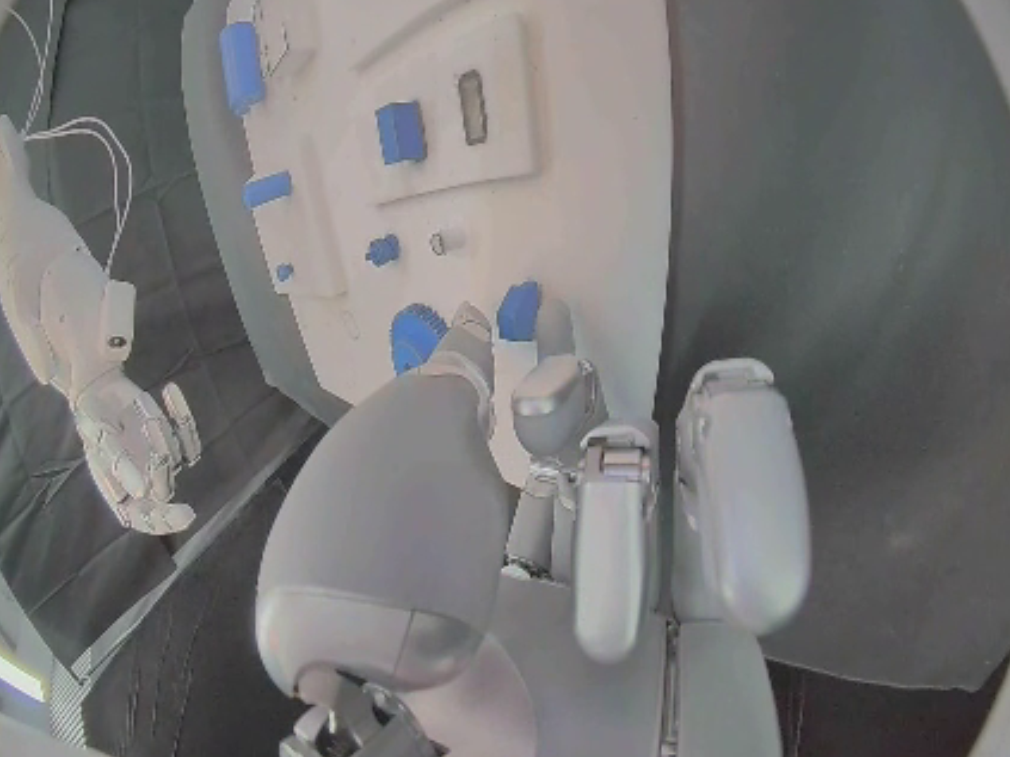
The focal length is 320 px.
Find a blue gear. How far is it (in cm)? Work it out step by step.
Location: (416, 328)
Opposite edges: (394, 358), (433, 310)
Size in pixels = sqrt((433 - 394)**2 + (358 - 310)**2) = 62 px
True size ~ 3.9 cm
Depth = focal length * true size / size in pixels = 320 * 3.9 / 62 = 20.1 cm
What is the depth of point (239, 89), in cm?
18.0
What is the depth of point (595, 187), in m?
0.111
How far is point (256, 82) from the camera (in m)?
0.187
